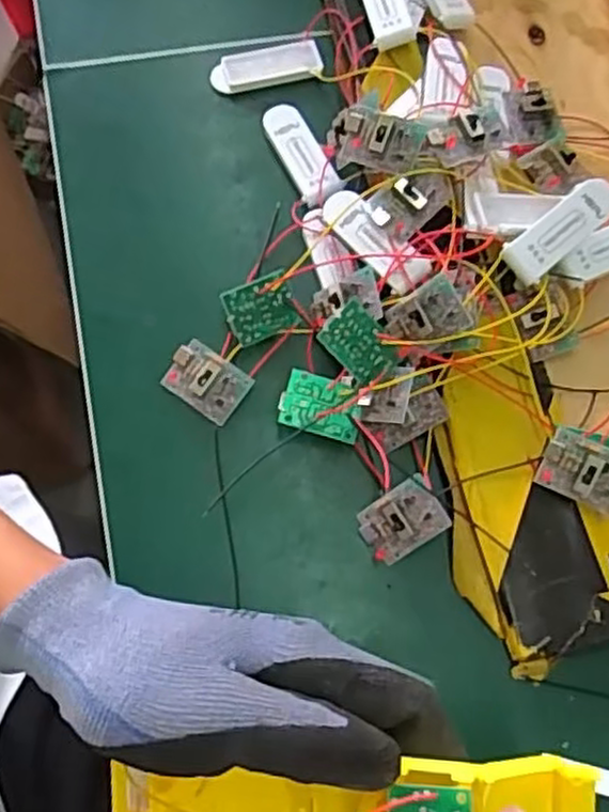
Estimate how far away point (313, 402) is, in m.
0.347
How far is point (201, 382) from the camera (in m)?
0.354
